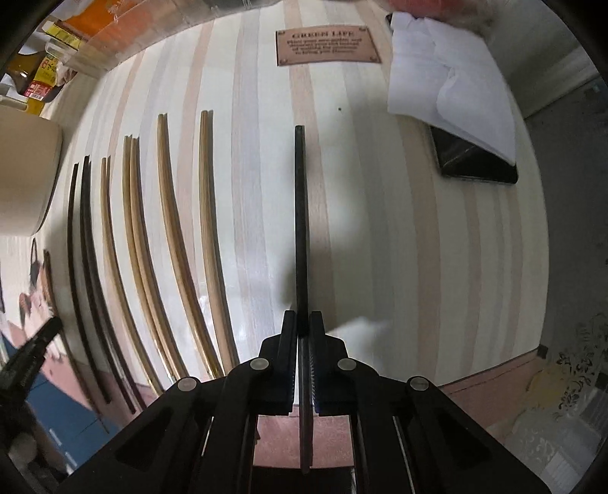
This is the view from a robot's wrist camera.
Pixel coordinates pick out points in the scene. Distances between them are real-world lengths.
Query: I want to know how far the spot at [167, 90] is from the spot at [362, 126]. Tell me briefly.
Result: It's about 155mm.
Query: Say the depth of the spot at [362, 126]. Tell me briefly.
Result: About 121mm.
Query: I need to know if the spot at [271, 304] is closer than 72mm to the camera.
Result: No
Query: What's the camera depth reading for the spot at [167, 90]? Tell me briefly.
Result: Close to 128mm.
Query: Estimate how far from the lens the spot at [445, 106] is. Tell me briefly.
Result: The depth is 105mm.
Query: dist the spot at [271, 304] to the spot at [445, 106]? Tell me briefly.
Result: Around 166mm, point to point.
